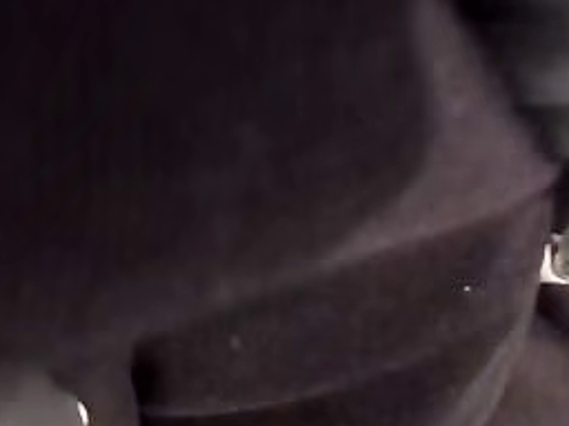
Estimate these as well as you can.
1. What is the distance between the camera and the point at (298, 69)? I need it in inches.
2 in.
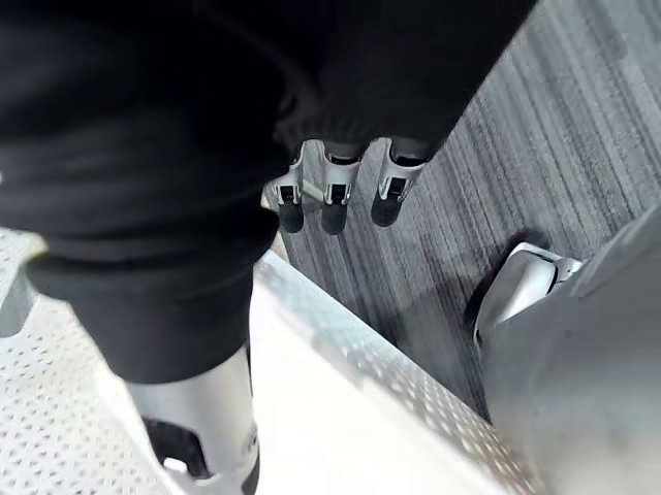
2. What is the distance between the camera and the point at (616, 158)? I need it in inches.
19 in.
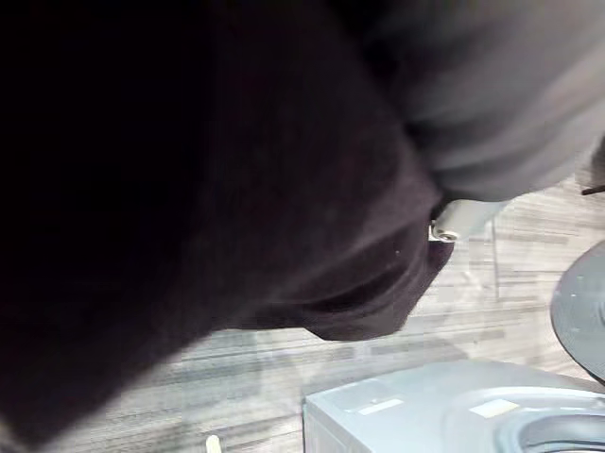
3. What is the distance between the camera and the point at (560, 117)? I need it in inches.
2 in.
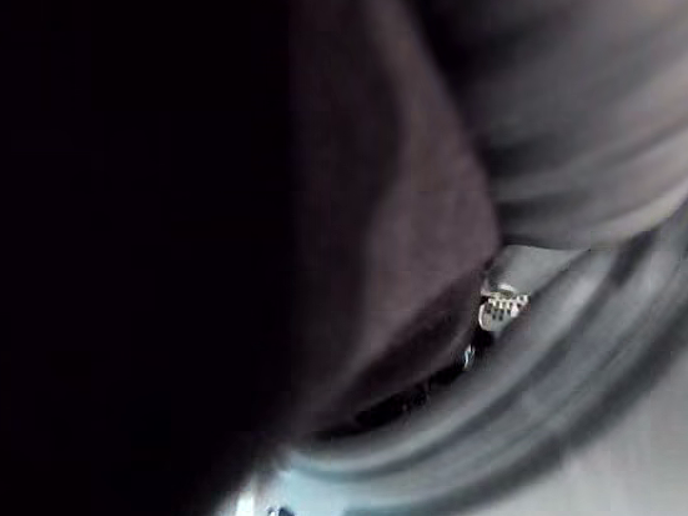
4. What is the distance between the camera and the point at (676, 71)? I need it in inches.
2 in.
